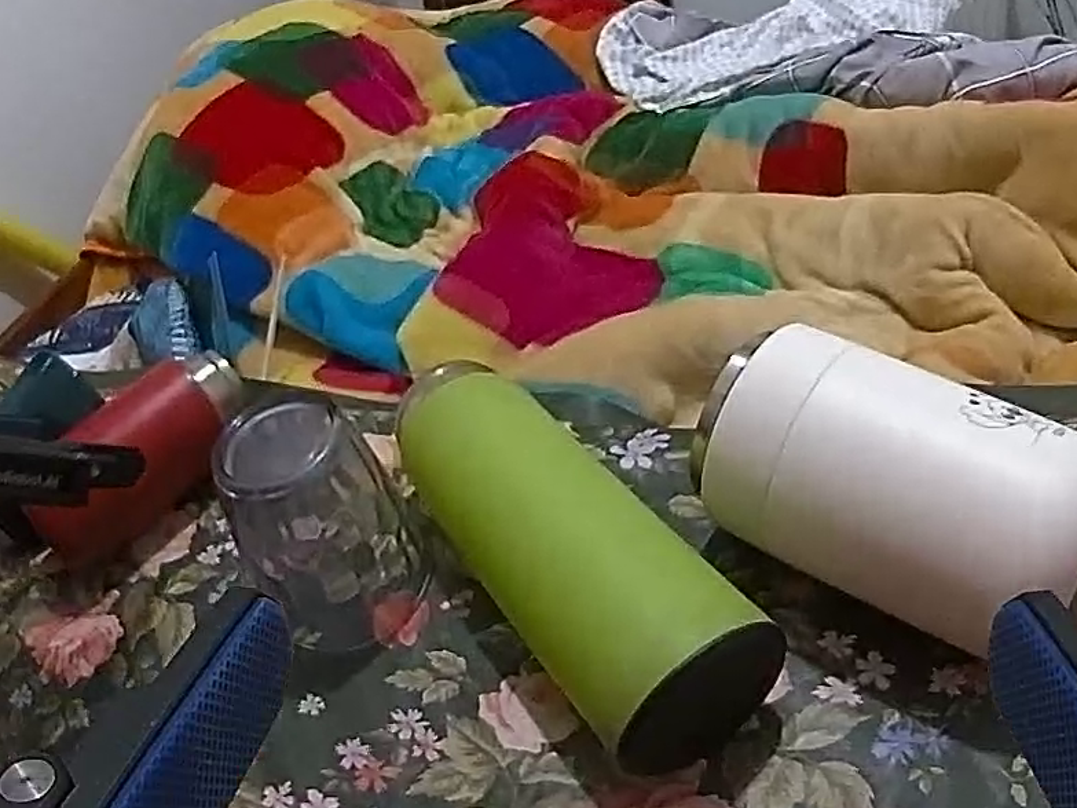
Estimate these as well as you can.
Q1. Which direction, left or right, would the green cup at (x=588, y=555) need to go to end up on the other side of the white cup at (x=904, y=489) as seen by the camera?
A1. right

Q2. Within the frame, could more equal-width items be lined up side by side to the right of the white cup at (x=904, y=489) than to its left?
A2. no

